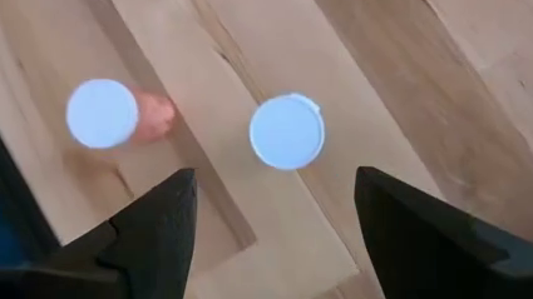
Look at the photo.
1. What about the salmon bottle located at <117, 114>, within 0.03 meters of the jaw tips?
no
